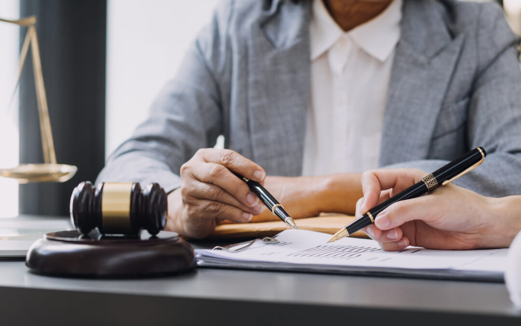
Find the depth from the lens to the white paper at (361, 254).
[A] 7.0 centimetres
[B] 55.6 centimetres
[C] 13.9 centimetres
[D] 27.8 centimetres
[B]
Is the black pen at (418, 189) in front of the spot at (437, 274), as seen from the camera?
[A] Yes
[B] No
[B]
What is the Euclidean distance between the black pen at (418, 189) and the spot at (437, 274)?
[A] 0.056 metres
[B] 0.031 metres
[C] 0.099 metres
[C]
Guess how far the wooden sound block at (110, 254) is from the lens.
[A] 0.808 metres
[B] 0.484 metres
[B]
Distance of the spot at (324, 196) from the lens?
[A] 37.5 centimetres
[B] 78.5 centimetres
[B]
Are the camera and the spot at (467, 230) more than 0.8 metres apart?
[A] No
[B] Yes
[A]
